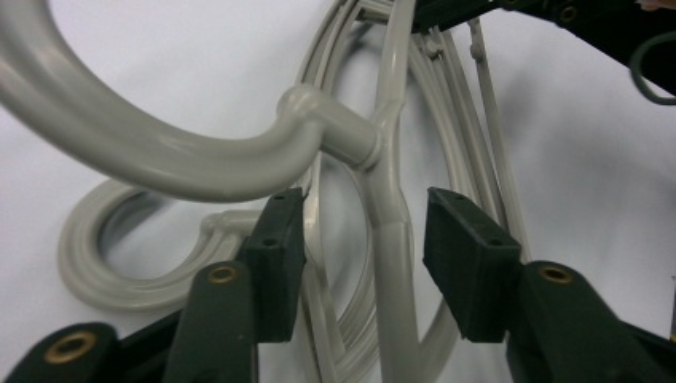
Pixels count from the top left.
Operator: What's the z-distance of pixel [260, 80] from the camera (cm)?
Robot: 21.1cm
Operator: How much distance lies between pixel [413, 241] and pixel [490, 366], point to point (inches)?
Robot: 2.7in
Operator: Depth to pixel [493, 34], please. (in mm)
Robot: 298mm
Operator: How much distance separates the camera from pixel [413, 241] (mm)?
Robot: 182mm
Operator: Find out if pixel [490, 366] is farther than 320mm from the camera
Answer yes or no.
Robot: no
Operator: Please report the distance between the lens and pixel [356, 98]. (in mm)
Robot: 223mm
